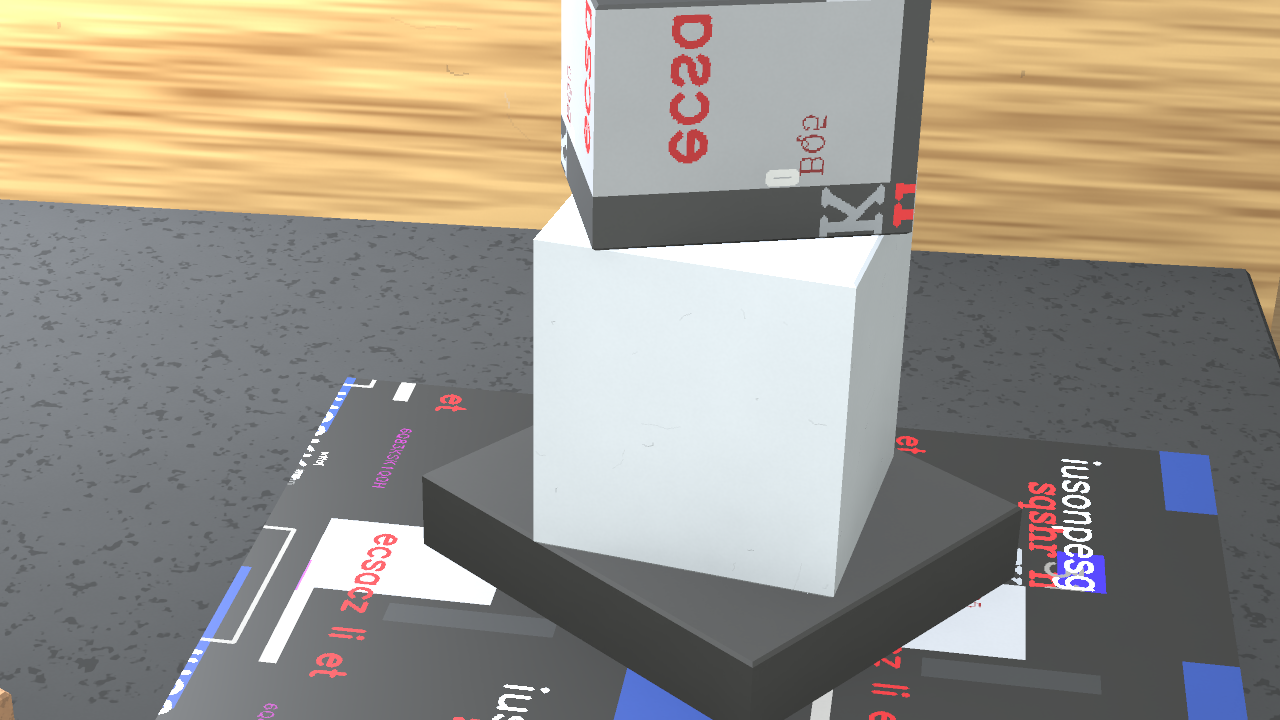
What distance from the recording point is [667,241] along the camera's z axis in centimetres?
47.9

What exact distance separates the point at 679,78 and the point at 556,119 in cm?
31.1

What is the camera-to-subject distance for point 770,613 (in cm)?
49.7

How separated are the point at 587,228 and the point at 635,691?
0.345ft

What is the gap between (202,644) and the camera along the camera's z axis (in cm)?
51.8

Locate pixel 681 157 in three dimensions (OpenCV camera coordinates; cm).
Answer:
(0.9, -4.2, 47.1)

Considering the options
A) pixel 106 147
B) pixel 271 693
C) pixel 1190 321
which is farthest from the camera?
pixel 106 147

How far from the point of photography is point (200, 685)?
50.4 cm

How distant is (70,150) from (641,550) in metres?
0.363

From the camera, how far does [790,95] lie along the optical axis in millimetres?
468

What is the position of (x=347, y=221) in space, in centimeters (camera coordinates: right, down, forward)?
(-10.2, -4.8, 79.3)

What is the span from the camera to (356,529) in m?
0.563

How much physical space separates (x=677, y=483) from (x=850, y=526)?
41 millimetres

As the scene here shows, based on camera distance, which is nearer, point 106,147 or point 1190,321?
point 1190,321

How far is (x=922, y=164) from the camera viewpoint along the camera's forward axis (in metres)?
0.767

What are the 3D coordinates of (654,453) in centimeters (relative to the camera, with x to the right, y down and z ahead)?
(0.3, 2.1, 49.9)

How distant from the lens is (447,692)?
50.4cm

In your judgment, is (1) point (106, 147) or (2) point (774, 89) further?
(1) point (106, 147)

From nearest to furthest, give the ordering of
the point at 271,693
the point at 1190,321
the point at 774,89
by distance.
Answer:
1. the point at 774,89
2. the point at 271,693
3. the point at 1190,321

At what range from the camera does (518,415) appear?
0.616 m

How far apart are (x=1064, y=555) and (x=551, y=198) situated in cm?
28.2
